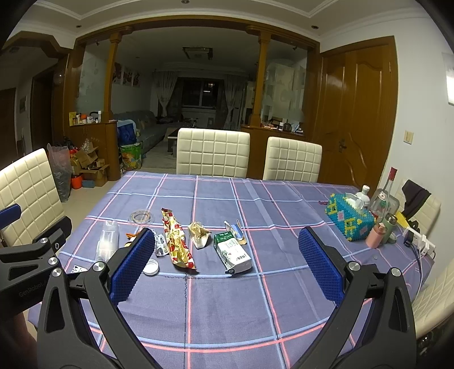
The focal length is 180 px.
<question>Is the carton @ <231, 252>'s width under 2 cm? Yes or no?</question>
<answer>No</answer>
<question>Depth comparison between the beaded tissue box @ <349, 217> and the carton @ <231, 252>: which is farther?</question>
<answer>the beaded tissue box</answer>
